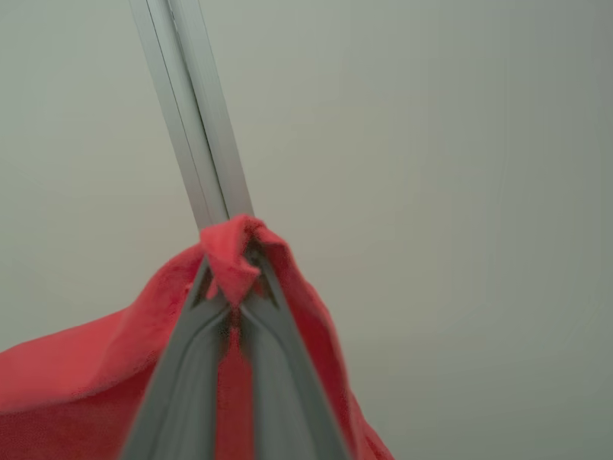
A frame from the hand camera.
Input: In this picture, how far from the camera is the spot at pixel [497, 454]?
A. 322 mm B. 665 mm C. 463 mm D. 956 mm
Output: C.
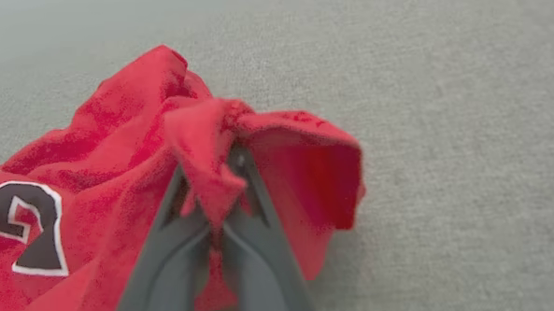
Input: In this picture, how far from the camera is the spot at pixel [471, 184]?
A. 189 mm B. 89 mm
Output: A.
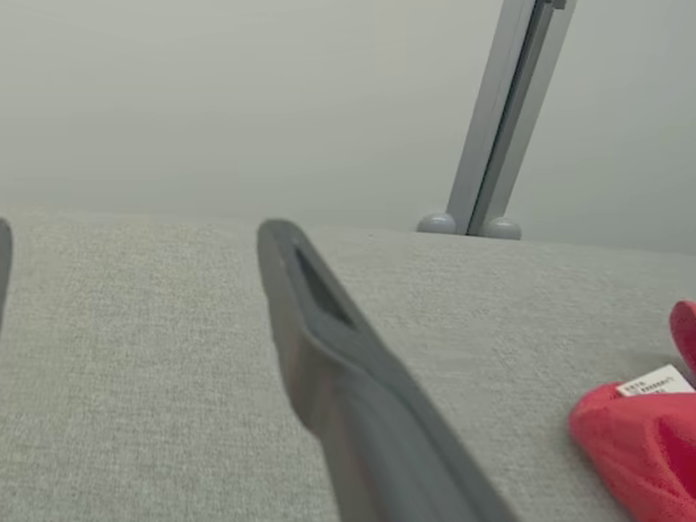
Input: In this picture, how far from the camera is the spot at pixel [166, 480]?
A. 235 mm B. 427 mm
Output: A.
